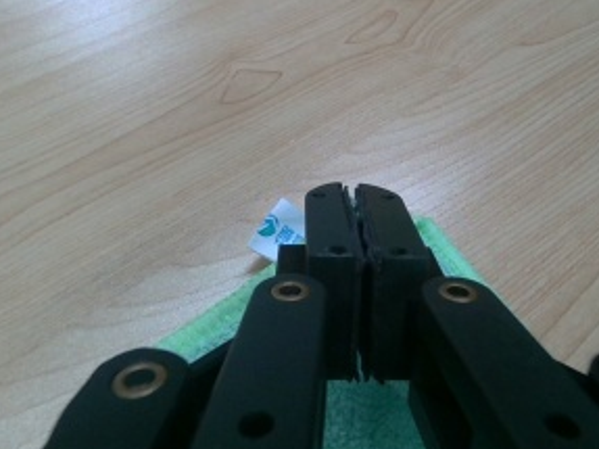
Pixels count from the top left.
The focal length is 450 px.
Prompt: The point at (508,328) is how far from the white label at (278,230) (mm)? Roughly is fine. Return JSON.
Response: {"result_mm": 93}

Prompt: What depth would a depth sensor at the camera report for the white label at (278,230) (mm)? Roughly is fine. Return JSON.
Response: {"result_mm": 150}

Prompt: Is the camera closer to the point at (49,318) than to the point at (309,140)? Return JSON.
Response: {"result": true}

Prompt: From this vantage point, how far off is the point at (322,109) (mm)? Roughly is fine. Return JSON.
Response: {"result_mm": 197}

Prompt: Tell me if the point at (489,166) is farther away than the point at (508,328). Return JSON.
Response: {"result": true}

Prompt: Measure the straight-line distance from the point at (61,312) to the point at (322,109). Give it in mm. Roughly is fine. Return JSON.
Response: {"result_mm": 126}

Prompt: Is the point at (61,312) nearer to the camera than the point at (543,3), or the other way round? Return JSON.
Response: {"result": "point at (61,312)"}

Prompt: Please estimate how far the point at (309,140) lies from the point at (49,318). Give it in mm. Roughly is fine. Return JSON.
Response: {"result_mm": 114}

